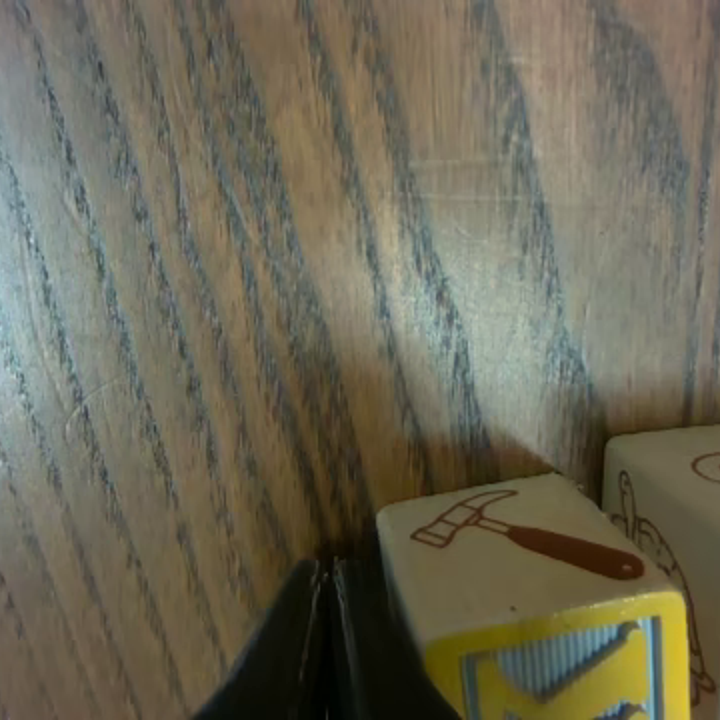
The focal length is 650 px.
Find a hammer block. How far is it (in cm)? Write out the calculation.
Position in the image: (541, 611)
Opposite edges: (393, 603), (679, 593)
Apparent size = sqrt((679 - 393)**2 + (603 - 593)**2) = 286 px
True size ~ 3.1 cm
Distance = focal length * true size / apparent size = 650 * 3.1 / 286 = 7.0 cm
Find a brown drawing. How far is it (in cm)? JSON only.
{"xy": [591, 557], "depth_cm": 7.7}
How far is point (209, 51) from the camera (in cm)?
8.1
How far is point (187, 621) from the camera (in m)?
0.100
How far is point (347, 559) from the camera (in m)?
0.099
